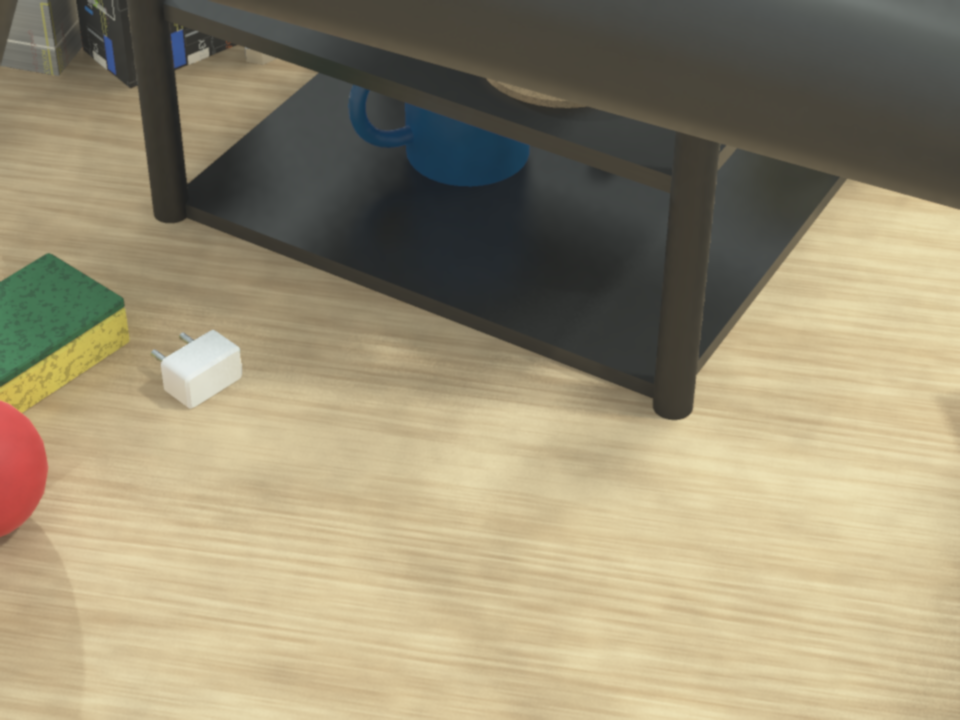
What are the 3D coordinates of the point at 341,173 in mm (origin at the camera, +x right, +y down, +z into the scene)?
(-81, -108, 1179)

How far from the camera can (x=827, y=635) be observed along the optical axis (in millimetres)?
929

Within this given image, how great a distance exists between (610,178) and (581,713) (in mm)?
386

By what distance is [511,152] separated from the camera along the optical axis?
116.7 centimetres

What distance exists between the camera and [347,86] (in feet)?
4.09

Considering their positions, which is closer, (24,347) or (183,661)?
(183,661)

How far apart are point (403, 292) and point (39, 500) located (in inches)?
9.53

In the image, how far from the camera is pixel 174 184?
114.2cm

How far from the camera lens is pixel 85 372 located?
3.485 feet

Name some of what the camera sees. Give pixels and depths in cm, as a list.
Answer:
- charger (200, 367): 103.2 cm

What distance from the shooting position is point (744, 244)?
3.711 ft

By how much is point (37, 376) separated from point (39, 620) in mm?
151

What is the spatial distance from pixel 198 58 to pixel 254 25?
0.24 m

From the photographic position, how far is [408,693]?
902 mm

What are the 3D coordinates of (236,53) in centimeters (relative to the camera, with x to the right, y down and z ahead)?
(-15.5, -19.5, 129.3)

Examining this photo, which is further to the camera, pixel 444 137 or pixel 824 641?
pixel 444 137

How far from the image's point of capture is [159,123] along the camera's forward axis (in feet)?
3.65

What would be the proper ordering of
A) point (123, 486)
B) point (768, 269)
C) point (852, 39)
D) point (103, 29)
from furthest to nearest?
point (103, 29), point (768, 269), point (123, 486), point (852, 39)
